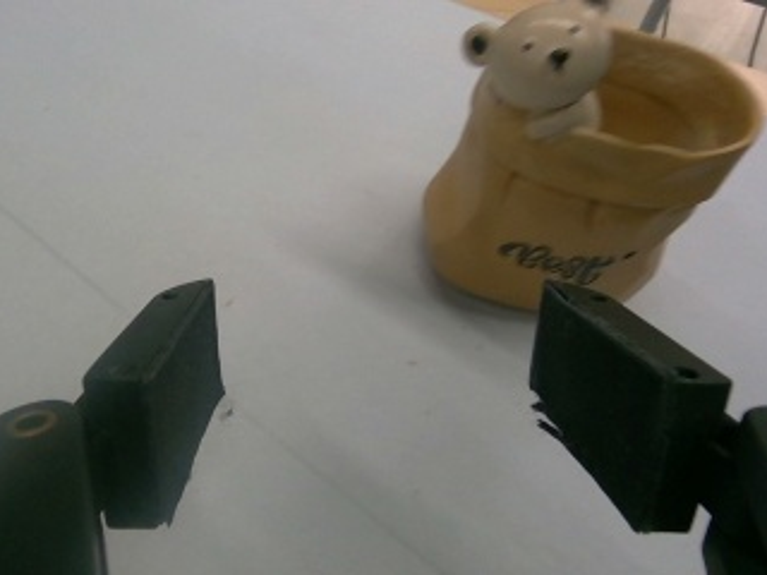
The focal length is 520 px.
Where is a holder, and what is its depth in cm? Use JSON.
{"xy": [578, 190], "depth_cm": 14.4}
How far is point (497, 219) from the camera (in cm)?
16.4
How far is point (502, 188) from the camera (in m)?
0.156
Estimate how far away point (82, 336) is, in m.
0.181
